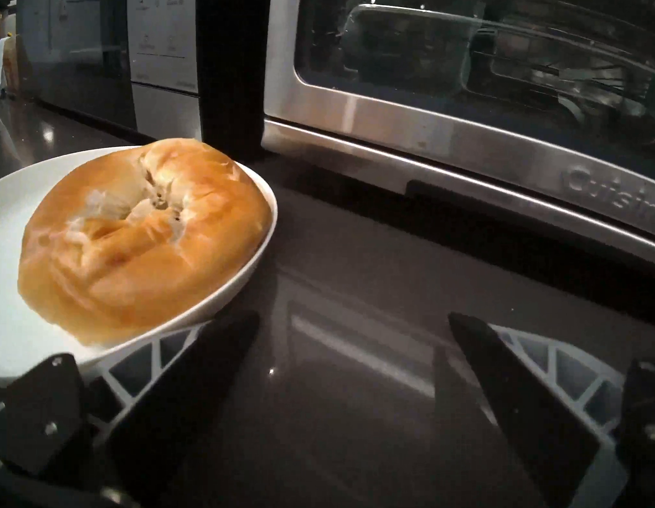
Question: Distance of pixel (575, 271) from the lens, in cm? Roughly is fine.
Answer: 17 centimeters

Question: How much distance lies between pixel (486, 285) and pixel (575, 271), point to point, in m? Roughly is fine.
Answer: 0.07 meters

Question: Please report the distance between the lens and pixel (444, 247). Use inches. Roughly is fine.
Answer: 7 inches

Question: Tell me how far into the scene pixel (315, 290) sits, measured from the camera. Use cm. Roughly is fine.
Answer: 14 centimeters

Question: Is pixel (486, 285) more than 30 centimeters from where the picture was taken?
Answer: no

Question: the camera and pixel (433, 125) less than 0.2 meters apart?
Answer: yes

